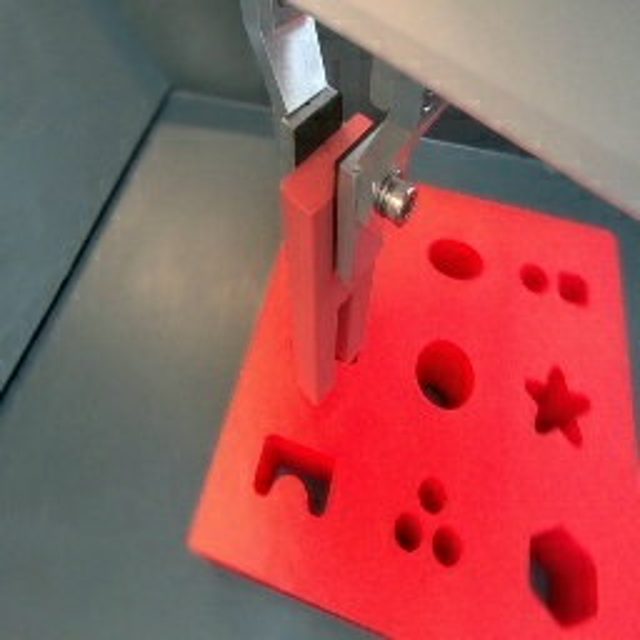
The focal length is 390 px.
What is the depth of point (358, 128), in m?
0.133
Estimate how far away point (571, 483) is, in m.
0.212
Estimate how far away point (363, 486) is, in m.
0.216
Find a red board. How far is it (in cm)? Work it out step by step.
Location: (478, 441)
Endpoints: (228, 413), (631, 413)
Size in the image = 631 - 228 = 403 px
True size ≈ 23.7 cm
Distance = focal length × true size / size in the image = 390 × 23.7 / 403 = 22.9 cm
